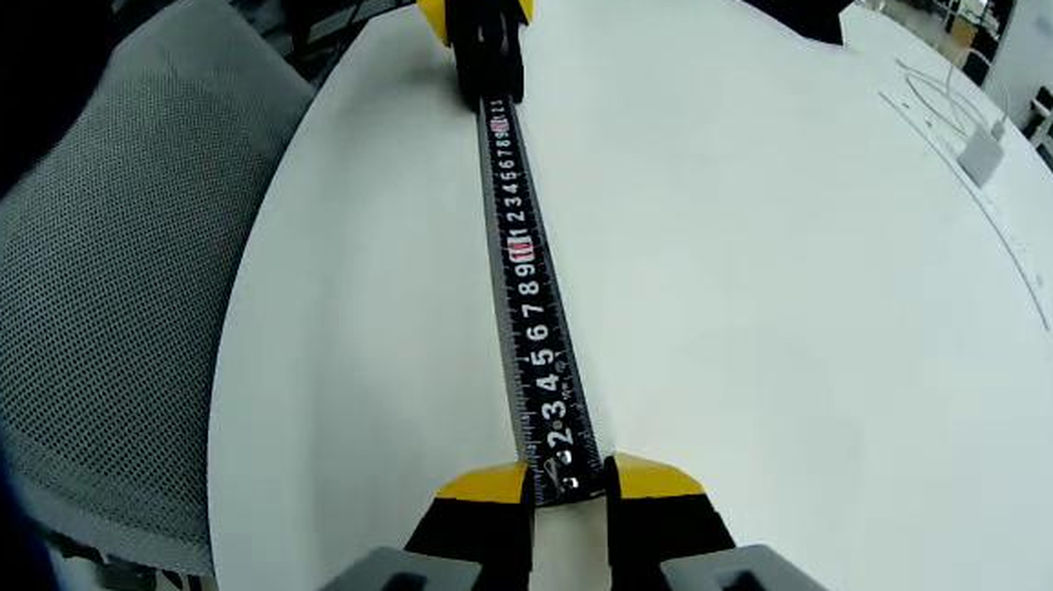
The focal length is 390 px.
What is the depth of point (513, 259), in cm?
16.7
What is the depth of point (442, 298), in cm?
16.8
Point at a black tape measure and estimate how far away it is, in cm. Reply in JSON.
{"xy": [553, 429], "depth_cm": 12.4}
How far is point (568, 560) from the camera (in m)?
0.107
